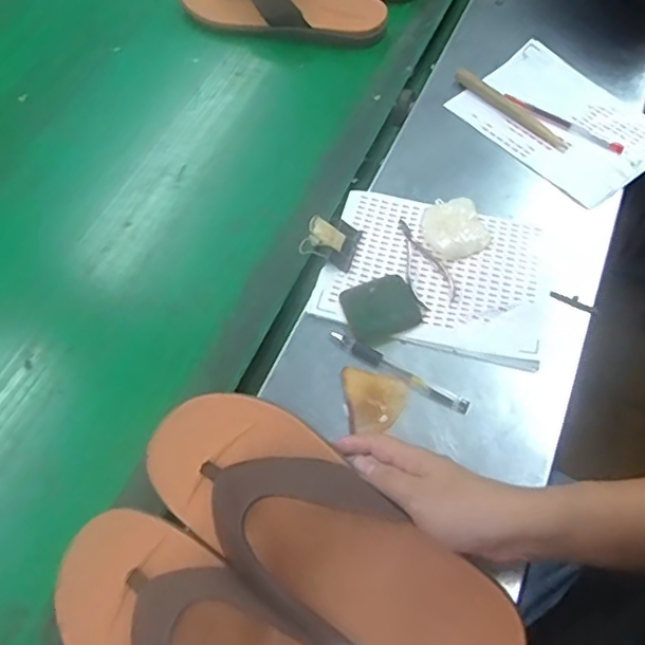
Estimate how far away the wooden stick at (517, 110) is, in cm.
72.7
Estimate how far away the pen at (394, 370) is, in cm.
56.0
